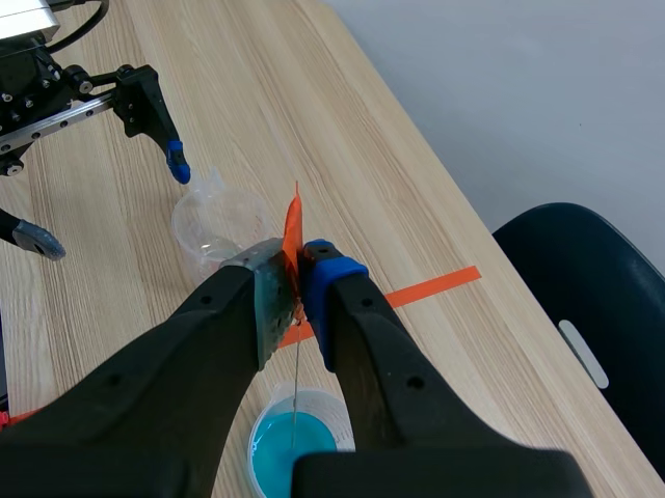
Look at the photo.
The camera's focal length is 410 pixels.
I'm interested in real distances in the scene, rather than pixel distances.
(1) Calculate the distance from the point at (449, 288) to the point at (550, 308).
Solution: 0.21 m
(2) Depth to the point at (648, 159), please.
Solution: 0.95 m
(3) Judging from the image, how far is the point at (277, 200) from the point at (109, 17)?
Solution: 0.43 m
